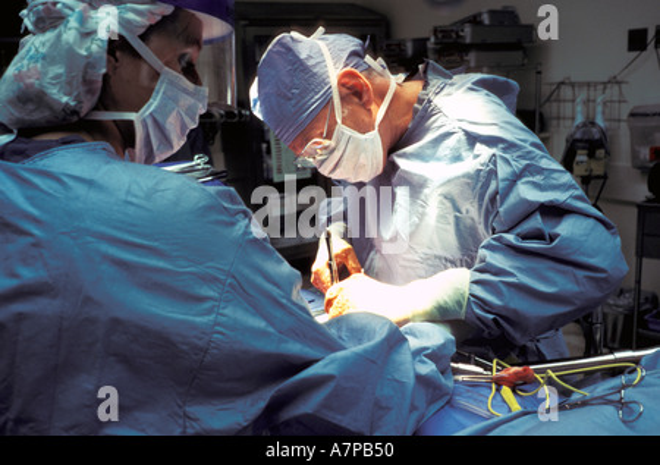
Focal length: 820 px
i need the depth for the latex glove @ [404, 298]
Use a full sentence.
The latex glove @ [404, 298] appears at a camera distance of 115.8 cm.

Give an estimate of the distance between the surgical mask @ [349, 141] and the latex glove @ [404, 298]. Use a full sentence.
Measured in 3D, the distance from the surgical mask @ [349, 141] to the latex glove @ [404, 298] is 29.3 cm.

From this vantage point, how far off is the spot at pixel [116, 9]? Use a full sentence.
Judging by eye, the spot at pixel [116, 9] is 97.2 cm from the camera.

